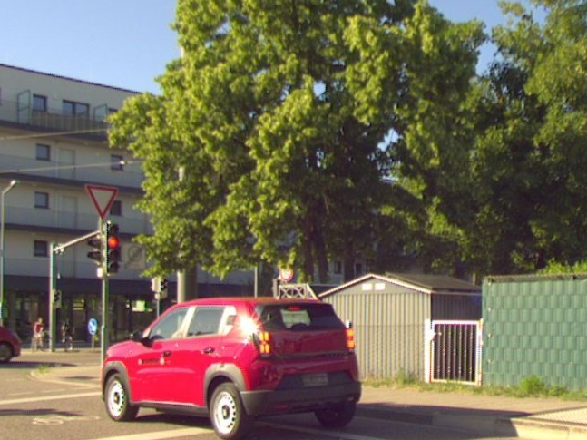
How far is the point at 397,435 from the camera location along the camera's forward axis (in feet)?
32.2

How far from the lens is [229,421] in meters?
9.78

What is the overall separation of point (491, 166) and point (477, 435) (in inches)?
742

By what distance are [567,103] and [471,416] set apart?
1712 centimetres

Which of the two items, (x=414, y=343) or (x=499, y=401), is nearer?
(x=499, y=401)

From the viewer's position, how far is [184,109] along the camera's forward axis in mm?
19999

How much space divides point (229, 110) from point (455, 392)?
32.1ft

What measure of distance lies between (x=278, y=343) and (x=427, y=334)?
594 cm

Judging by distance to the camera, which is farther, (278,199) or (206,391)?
(278,199)

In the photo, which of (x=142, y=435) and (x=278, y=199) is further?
(x=278, y=199)

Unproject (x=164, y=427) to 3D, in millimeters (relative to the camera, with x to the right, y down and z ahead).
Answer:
(-1509, 2386, 10619)

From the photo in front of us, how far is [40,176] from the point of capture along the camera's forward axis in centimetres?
5644

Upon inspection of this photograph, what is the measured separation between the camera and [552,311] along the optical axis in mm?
13293

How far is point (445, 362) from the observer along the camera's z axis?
1502cm

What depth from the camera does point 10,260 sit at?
54.8 metres

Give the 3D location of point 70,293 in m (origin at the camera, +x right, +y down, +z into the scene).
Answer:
(-13.38, 4.37, 55.37)

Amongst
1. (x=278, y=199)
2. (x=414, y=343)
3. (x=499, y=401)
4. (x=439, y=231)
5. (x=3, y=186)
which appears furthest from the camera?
(x=3, y=186)

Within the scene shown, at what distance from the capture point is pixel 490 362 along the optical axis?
14.1 m

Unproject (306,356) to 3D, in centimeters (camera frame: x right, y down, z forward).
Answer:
(15, 146, 985)

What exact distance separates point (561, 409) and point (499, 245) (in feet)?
51.8

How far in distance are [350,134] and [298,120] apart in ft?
10.6

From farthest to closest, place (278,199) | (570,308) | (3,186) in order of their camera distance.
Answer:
(3,186), (278,199), (570,308)

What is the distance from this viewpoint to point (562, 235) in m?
24.7
